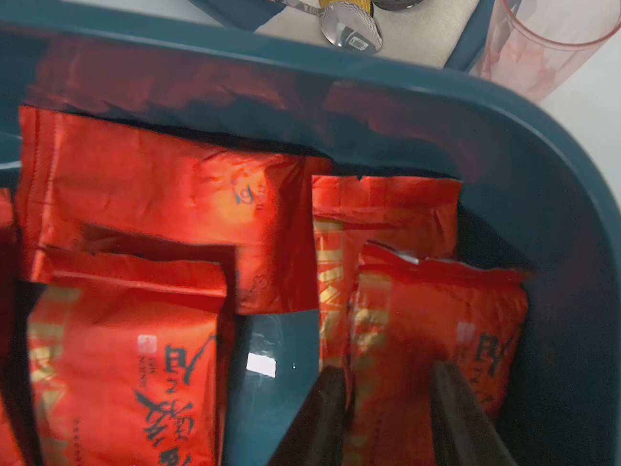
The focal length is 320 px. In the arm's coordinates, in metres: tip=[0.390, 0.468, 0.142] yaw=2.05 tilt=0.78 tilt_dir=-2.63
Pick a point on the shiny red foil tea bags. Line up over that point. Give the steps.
Shiny red foil tea bags: at (164, 200)
Going straight down, the gripper lands at: (360, 371)
Offset right in the picture ≈ -0.065 m
Offset up in the picture ≈ 0.048 m
Picture right, in the arm's axes = (cos(yaw), sin(yaw)) = (cos(2.05), sin(2.05)) = (-0.461, 0.887)
Picture up, in the arm's axes = (-sin(yaw), cos(yaw)) = (-0.887, -0.461)
Move = offset right × picture right + offset up × picture up = -0.065 × (-0.461, 0.887) + 0.048 × (-0.887, -0.461) = (-0.013, -0.080) m
Goal = tip + move = (0.390, 0.468) + (-0.013, -0.080) = (0.377, 0.388) m
Length of the move = √((-0.013)² + (-0.080)²) = 0.081 m
Lined up to begin with (within 0.02 m)? 0.081 ≥ 0.02, so no
